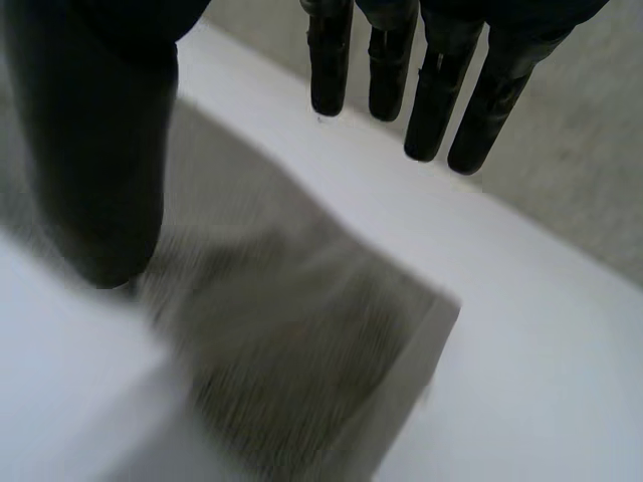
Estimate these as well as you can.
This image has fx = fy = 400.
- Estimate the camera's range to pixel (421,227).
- The camera is 43.4 centimeters from pixel (421,227).
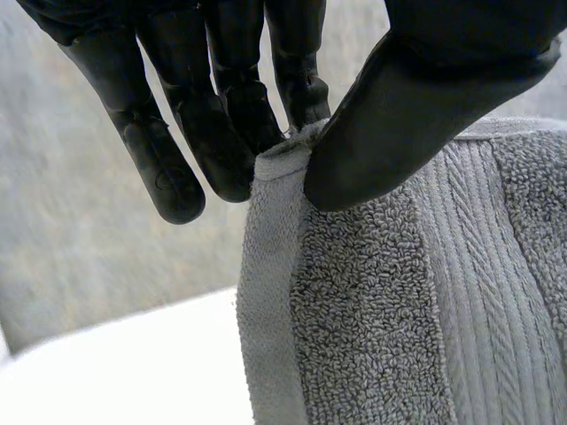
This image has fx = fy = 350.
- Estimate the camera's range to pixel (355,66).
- The camera is 67.3 centimeters from pixel (355,66).
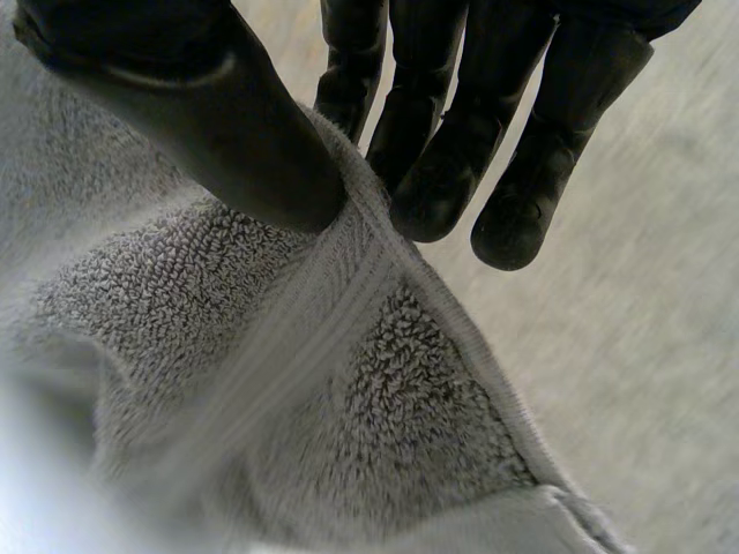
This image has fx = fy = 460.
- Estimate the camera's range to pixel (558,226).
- The camera is 63.1 centimeters from pixel (558,226).
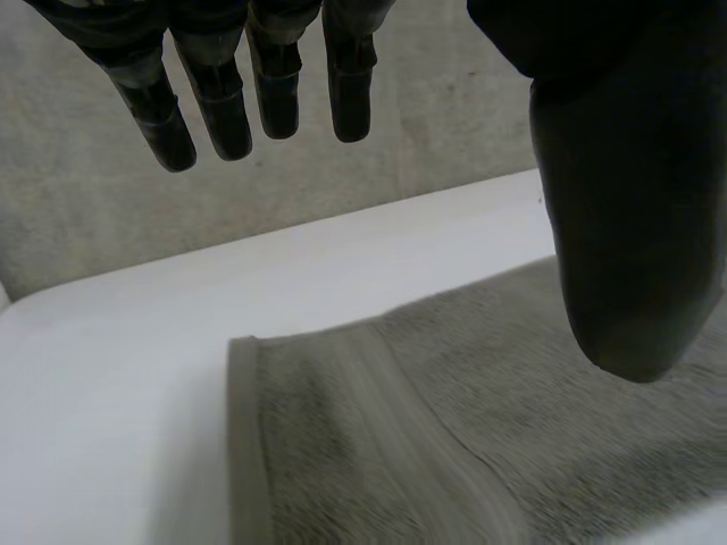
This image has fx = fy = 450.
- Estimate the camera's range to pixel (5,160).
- The camera is 53.5 centimeters from pixel (5,160).
